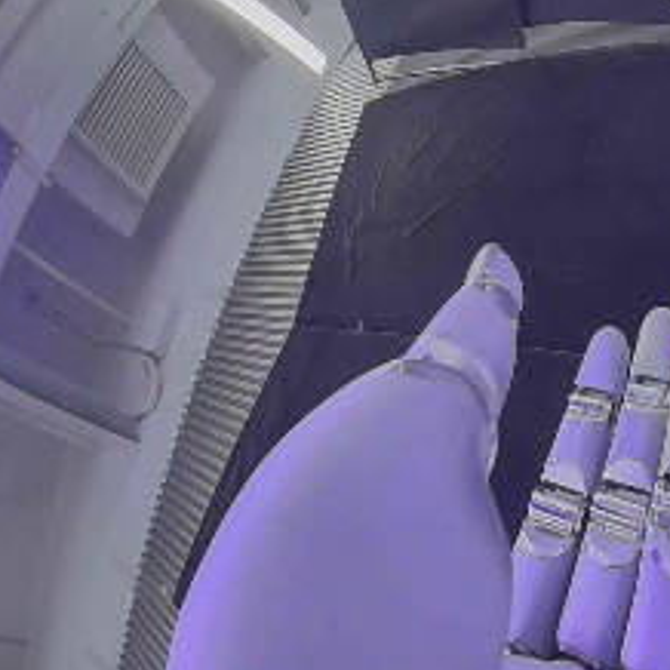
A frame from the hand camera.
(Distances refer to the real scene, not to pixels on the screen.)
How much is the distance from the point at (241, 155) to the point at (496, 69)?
They're about 4.1 feet apart.
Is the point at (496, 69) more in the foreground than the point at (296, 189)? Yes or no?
Yes.
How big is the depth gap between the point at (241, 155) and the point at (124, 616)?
Estimated 2.4 feet.
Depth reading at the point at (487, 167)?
The camera is 3.2 feet from the point at (487, 167).
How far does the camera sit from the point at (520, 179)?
Its depth is about 2.9 feet.
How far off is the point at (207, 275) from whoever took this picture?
5.6 feet, roughly.
